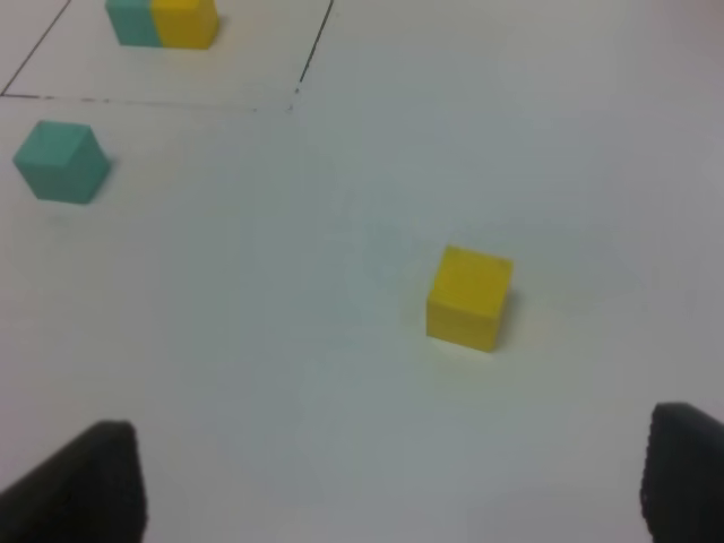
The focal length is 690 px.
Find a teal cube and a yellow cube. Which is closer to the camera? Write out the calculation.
Teal cube: pixel (62, 162), depth ≈ 45.5 cm
Yellow cube: pixel (470, 296), depth ≈ 37.2 cm
Depths: 37.2 < 45.5
Closer: yellow cube
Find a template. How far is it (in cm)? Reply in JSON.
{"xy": [164, 20], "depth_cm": 56.3}
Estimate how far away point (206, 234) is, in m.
0.454
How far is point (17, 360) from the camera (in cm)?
40.1
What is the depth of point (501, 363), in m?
0.383
